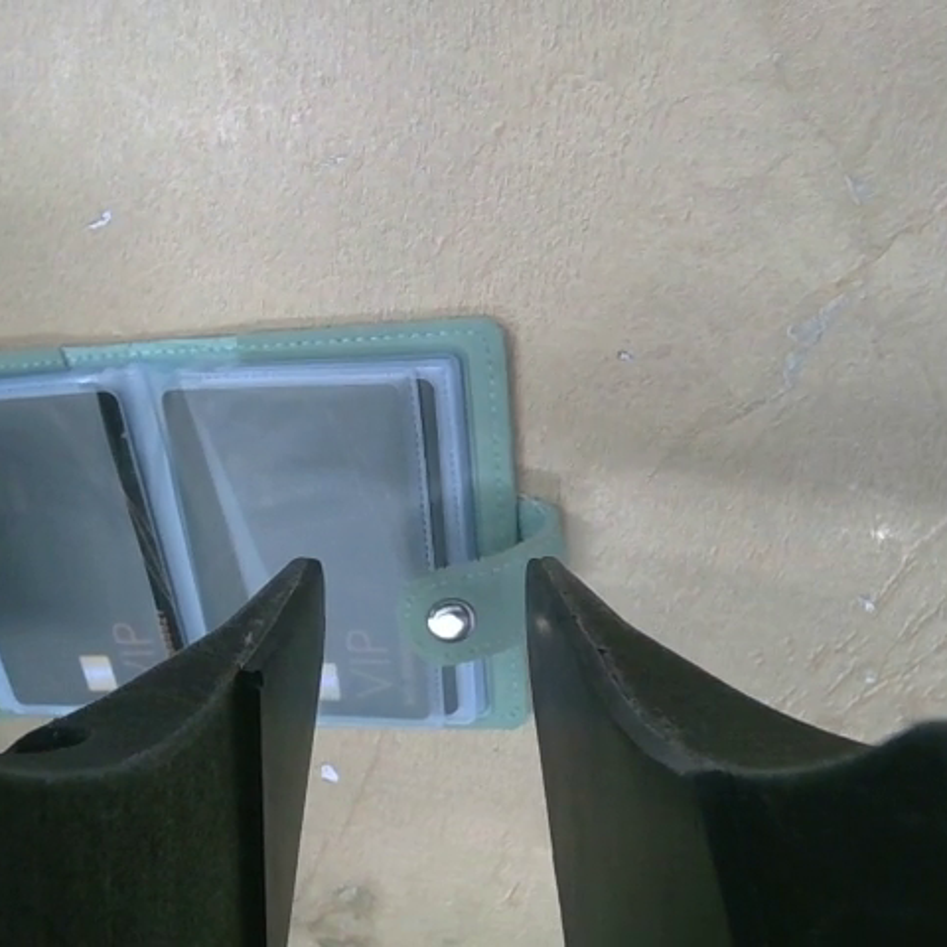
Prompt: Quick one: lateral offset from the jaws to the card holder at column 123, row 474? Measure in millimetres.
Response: I'd say 74mm to the left.

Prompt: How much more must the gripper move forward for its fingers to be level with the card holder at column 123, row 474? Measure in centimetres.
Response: I'd say 5.2cm.

